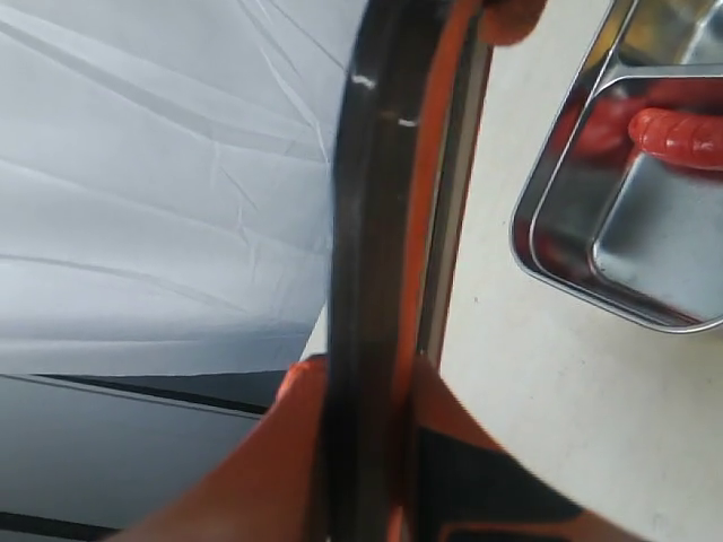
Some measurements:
Compare the depth of the point at (x=506, y=271) and the box at (x=565, y=254). Which is farther? (Use "None" if it's out of view.) The point at (x=506, y=271)
